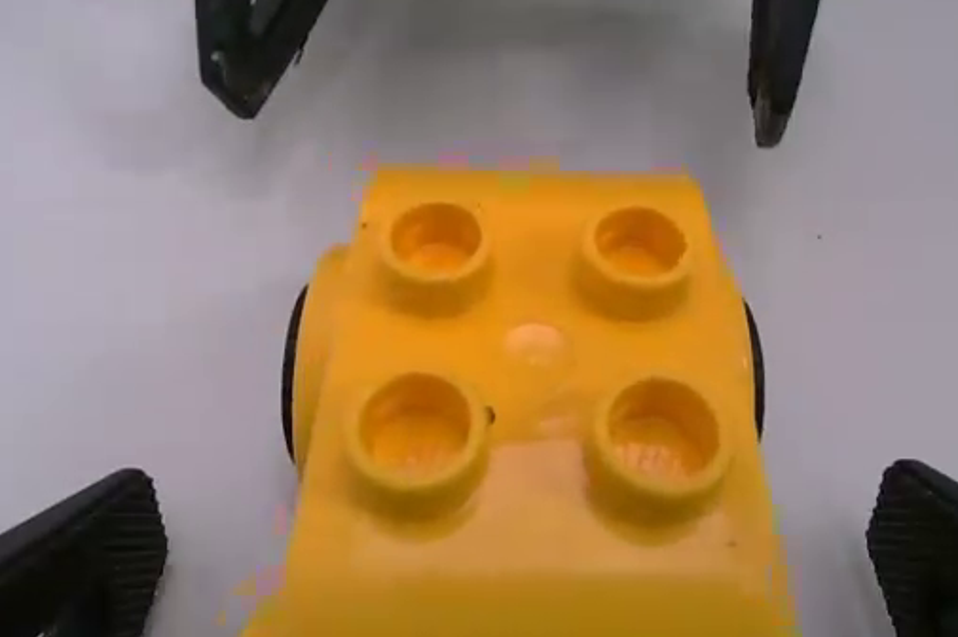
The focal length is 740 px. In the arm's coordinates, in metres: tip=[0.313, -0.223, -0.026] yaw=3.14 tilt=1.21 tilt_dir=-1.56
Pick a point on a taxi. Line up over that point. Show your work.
Taxi: at (528, 345)
Going straight down, the gripper lands at: (518, 507)
Offset right in the image ≈ 0.002 m
Offset up in the image ≈ 0.005 m
Image right, in the arm's axes = (cos(yaw), sin(yaw)) = (cos(3.14), sin(3.14)) = (-1.000, 0.002)
Image up, in the arm's axes = (-sin(yaw), cos(yaw)) = (-0.002, -1.000)
Move = offset right × image right + offset up × image up = 0.002 × (-1.000, 0.002) + 0.005 × (-0.002, -1.000) = (-0.002, -0.005) m
Target = tip + move = (0.313, -0.223) + (-0.002, -0.005) = (0.311, -0.228) m
Distance to move = √((-0.002)² + (-0.005)²) = 0.005 m
Lined up already (within 0.02 m)? 0.005 < 0.02, so yes
